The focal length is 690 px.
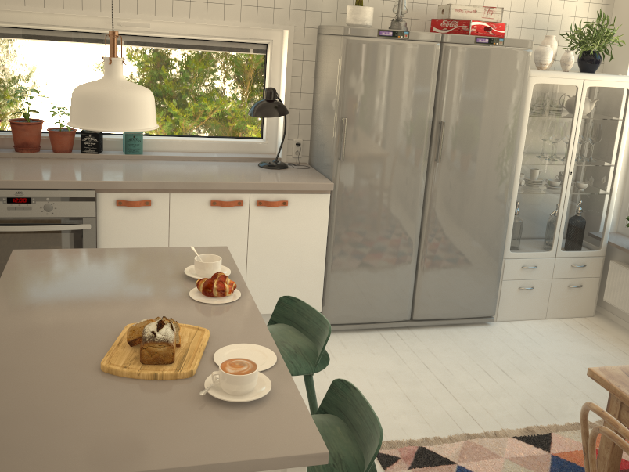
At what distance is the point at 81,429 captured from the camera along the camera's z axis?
149 cm

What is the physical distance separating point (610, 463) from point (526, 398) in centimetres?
143

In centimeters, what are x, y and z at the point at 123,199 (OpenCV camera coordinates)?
(-97, -19, 352)

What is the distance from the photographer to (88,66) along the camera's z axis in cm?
397

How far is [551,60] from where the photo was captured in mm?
4146

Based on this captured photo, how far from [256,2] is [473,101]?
4.48 ft

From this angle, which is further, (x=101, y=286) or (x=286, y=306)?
(x=286, y=306)

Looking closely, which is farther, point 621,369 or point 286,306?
point 286,306

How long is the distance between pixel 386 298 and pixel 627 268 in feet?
5.12

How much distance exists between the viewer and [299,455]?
4.77 ft

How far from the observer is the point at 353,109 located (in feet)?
12.3

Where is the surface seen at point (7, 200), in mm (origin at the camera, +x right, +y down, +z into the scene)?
(-1483, -171, 3346)

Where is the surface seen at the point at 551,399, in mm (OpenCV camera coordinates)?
(1203, 827, 3550)

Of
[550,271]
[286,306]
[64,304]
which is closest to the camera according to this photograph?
[64,304]

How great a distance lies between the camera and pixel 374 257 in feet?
13.2

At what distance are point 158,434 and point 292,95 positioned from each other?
2.96 meters

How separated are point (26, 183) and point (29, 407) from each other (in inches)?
80.4

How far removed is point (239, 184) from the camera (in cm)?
362

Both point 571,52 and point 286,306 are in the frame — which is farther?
point 571,52

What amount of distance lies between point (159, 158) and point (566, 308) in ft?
9.13

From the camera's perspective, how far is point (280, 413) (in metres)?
1.60

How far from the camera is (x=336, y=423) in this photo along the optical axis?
1979 mm

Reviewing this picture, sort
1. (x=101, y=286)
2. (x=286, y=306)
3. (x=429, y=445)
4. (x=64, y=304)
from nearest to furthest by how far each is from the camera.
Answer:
(x=64, y=304) → (x=101, y=286) → (x=286, y=306) → (x=429, y=445)
